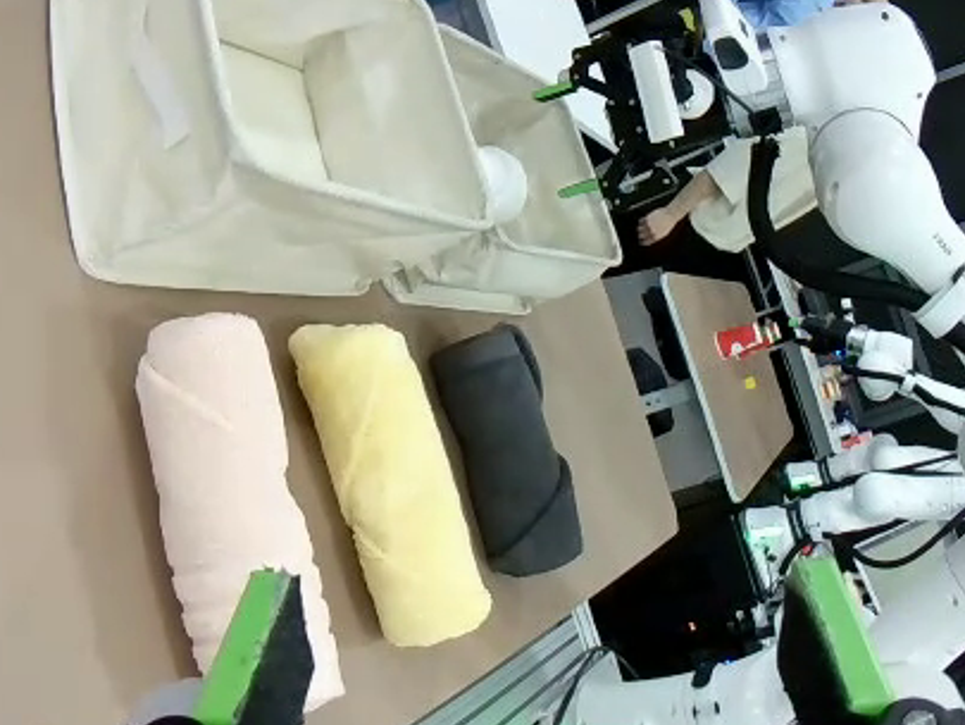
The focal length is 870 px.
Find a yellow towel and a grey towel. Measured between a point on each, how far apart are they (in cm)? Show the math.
Yellow towel: pixel (358, 378), depth ~ 55.0 cm
Grey towel: pixel (484, 373), depth ~ 70.9 cm
Difference in the image plane ~ 7.3 cm
Depth difference = 70.9 - 55.0 = 15.9 cm
Total distance = sqrt(difference in the image plane**2 + depth difference**2) = sqrt(7.3**2 + 15.9**2) = 17.5 cm
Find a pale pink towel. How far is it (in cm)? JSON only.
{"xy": [232, 521], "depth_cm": 41.0}
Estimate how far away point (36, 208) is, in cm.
42.1
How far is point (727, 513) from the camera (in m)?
1.991
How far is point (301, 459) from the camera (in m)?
0.558
